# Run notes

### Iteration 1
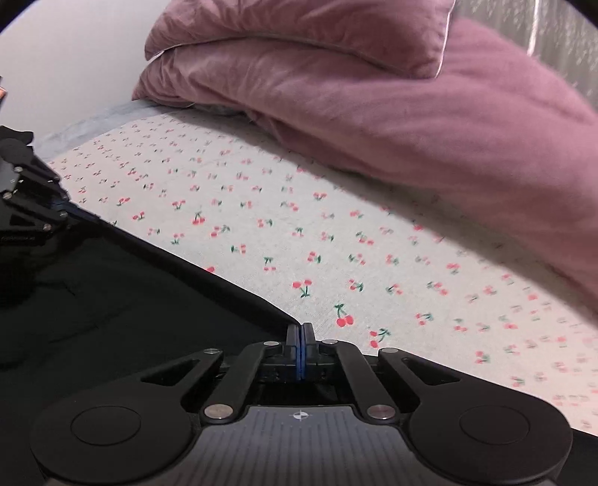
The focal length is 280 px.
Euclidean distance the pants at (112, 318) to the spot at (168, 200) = 15 cm
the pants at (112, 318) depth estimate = 15 cm

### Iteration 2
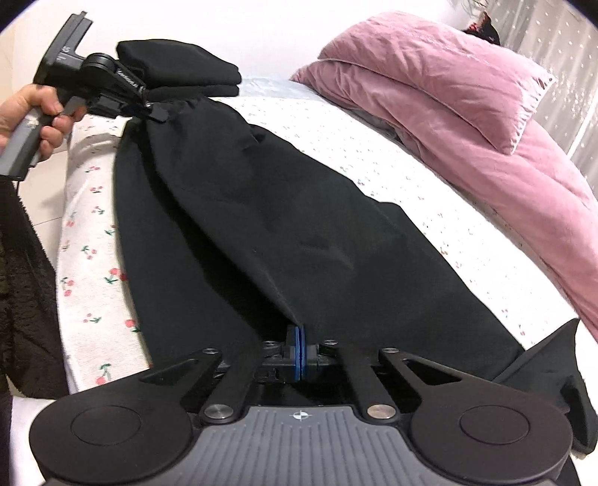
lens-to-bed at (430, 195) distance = 47 cm

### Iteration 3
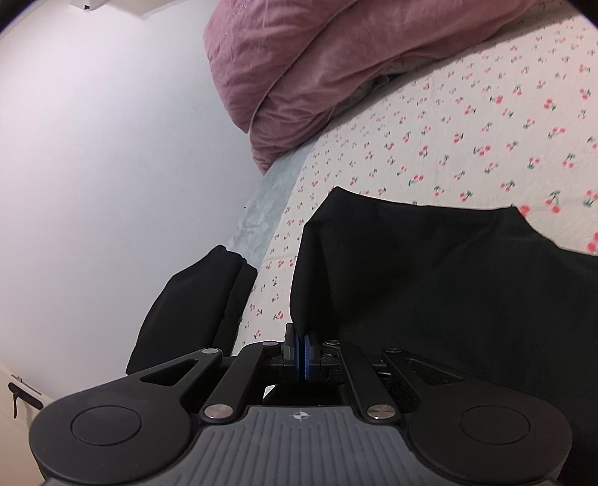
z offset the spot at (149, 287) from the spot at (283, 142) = 45 cm
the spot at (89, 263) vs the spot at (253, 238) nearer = The spot at (253, 238)

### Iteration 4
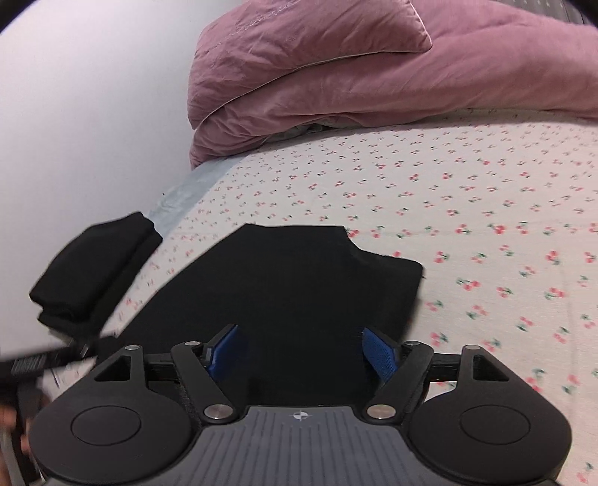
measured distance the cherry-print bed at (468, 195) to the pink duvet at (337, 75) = 36 cm
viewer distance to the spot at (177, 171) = 126 cm
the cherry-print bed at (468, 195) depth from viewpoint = 27 cm
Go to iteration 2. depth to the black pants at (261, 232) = 19 cm
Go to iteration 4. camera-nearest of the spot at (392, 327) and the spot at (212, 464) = The spot at (212, 464)
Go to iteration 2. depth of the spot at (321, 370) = 10 cm
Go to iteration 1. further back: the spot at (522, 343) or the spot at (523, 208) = The spot at (523, 208)
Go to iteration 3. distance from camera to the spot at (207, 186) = 119 cm
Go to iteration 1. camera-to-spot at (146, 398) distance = 6 cm
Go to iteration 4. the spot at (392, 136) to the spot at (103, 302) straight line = 57 cm
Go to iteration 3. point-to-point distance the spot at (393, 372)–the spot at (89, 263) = 128 cm
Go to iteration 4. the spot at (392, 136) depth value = 44 cm
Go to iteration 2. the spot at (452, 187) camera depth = 56 cm
